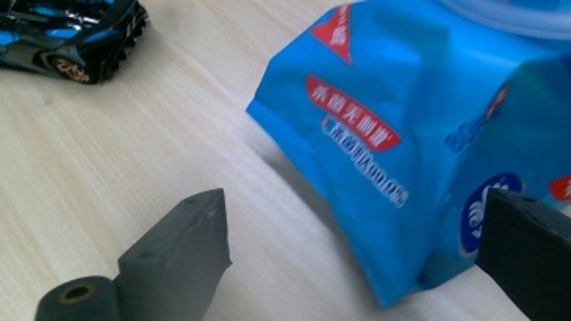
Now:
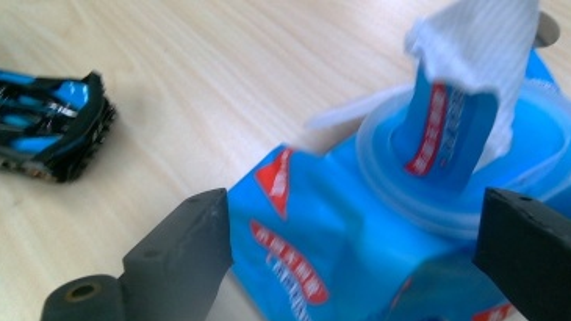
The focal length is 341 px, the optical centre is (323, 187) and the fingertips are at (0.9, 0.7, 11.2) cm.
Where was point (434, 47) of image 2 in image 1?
out of view
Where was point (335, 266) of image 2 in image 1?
[409, 103]
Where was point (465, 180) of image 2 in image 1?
out of view
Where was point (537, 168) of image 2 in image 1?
out of view
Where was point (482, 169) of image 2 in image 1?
out of view
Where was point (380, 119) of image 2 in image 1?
out of view
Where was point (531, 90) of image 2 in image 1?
out of view
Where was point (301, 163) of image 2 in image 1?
[364, 9]
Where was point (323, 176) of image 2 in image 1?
[393, 9]
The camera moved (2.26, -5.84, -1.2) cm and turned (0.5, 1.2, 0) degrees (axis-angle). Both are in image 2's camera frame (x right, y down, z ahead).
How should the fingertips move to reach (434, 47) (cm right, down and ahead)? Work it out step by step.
Same point in image 1: out of view, so can't triangulate
Estimated depth ≈ 10.4 cm
Right of the camera = (x − centre x) × depth ÷ focal length = (434 − 323) × 10.4 ÷ 341 = 3.4 cm
Down from the camera = (y − centre y) × depth ÷ focal length = (47 − 187) × 10.4 ÷ 341 = -4.3 cm
Offset = (right, down, depth) − fingertips = (3.4, -4.3, 10.4) − (0.9, 0.7, 11.2) = (2.5, -5.0, -0.8) cm
Between the fingers? no
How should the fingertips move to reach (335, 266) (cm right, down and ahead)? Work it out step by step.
Same point in image 1: (409, 103)
Lens distortion: small
Without the rotation = (409, 103) rotated by (-0.5, -1.2, 0) degrees = (401, 107)
Disparity in y = 107 − 266 = -159 px
Pixels from centre = 107 − 187 = -80 px
Depth = (focal length × move down − pixels from centre × move ahead) ÷ disparity = (341 × (-5.84) − (-80) × (-1.2)) ÷ (-159) = (-1991.44 − 96) ÷ (-159) = -2087.44 ÷ (-159) = 13.1 cm
Right of the camera = (x − centre x) × depth ÷ focal length = (335 − 323) × 13.1 ÷ 341 = 0.5 cm
Down from the camera = (y − centre y) × depth ÷ focal length = (266 − 187) × 13.1 ÷ 341 = 3.0 cm
Offset = (right, down, depth) − fingertips = (0.5, 3.0, 13.1) − (0.9, 0.7, 11.2) = (-0.4, 2.3, 1.9) cm
Between the fingers? no
